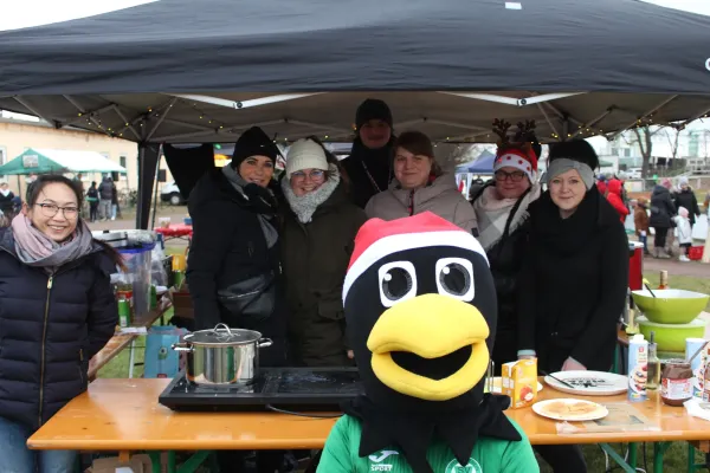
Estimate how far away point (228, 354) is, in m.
2.365
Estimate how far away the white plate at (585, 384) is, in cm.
266.8
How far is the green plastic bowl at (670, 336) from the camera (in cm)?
310.9
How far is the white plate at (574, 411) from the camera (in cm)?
231.8
